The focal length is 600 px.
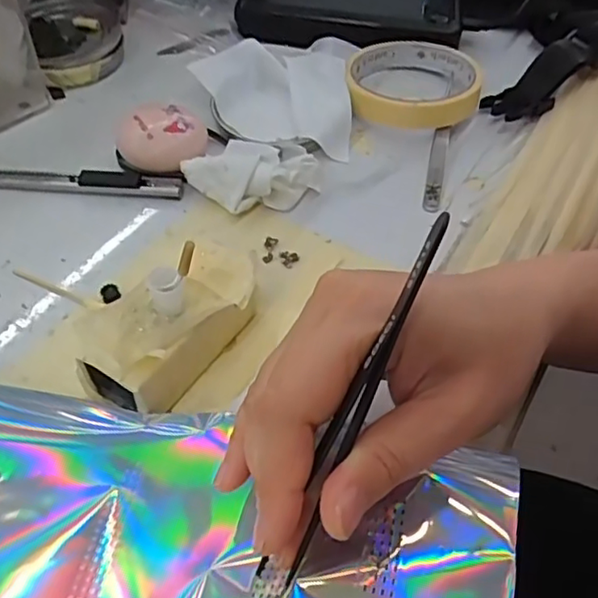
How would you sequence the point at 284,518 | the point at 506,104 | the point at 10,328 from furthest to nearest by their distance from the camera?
the point at 506,104, the point at 10,328, the point at 284,518

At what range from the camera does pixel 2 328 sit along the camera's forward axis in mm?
281

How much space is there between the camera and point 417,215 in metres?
0.34

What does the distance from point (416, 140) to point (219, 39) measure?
0.16 meters

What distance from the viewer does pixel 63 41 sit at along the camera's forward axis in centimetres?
42.1

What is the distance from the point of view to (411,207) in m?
0.35

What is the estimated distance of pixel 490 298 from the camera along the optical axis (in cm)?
20.3

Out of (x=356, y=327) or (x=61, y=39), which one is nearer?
(x=356, y=327)

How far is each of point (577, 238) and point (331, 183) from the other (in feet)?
0.46

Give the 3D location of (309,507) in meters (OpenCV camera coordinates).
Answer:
(0.004, 0.067, 0.187)

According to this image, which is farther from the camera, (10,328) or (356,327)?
(10,328)

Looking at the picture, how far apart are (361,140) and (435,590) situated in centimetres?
27.3

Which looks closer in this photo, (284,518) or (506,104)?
(284,518)

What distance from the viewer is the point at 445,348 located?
0.601 feet

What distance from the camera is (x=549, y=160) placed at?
36.3 cm

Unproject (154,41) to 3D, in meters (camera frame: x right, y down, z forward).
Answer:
(-0.097, -0.174, 0.440)

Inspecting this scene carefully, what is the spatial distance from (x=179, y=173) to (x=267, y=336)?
0.379 ft

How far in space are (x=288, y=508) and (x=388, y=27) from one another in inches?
14.38

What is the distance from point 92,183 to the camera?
338 mm

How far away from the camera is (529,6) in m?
0.47

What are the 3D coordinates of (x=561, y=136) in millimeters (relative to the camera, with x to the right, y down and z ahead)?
(165, -100, 381)

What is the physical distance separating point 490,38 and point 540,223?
0.684 ft

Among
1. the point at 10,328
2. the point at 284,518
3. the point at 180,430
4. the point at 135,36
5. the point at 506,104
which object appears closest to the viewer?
the point at 284,518
